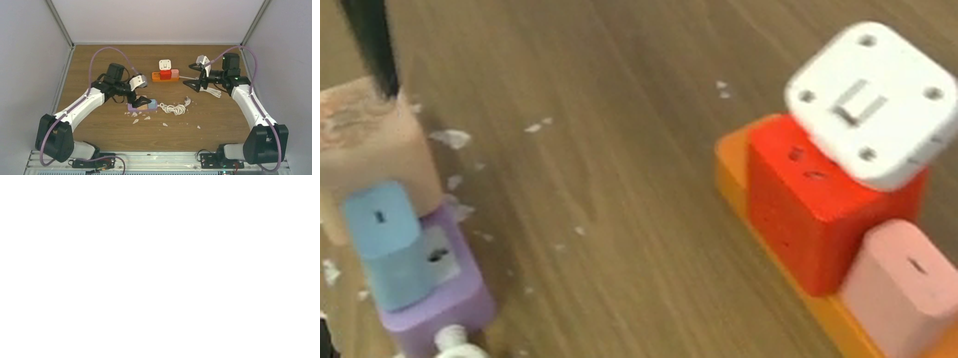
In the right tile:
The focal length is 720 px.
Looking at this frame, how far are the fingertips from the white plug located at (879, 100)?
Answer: 8.8 in
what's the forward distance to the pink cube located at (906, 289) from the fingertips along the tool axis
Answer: 5.7 in
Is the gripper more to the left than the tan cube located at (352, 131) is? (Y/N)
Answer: N
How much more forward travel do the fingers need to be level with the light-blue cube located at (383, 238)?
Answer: 7.1 in
